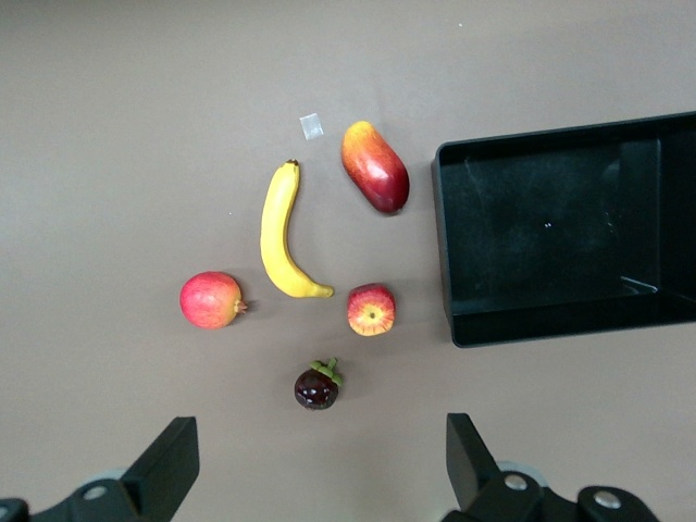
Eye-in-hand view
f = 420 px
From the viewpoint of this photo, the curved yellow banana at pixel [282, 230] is 56 cm away.
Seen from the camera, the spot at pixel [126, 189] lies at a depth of 58 cm.
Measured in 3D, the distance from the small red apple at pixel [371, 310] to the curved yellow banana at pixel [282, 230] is 16 cm.
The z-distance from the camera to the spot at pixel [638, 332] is 60 cm.
